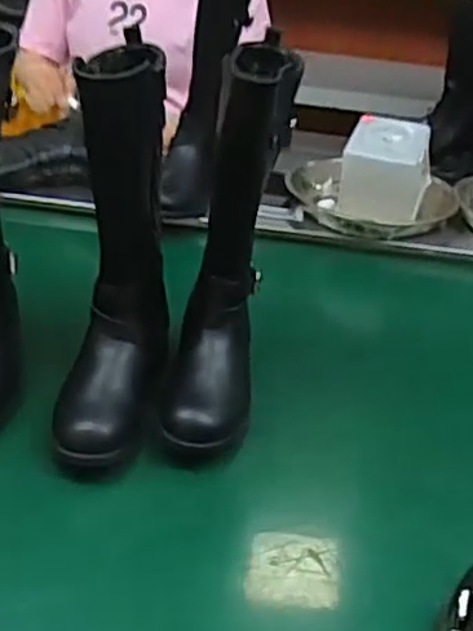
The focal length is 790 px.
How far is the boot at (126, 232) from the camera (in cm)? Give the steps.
Opposite edges: (128, 44), (106, 469)
Actual size ≈ 37.9 cm
Apparent size = √((128 - 106)² + (469 - 44)²) = 426 px
Depth = focal length × actual size / apparent size = 790 × 37.9 / 426 = 70.3 cm
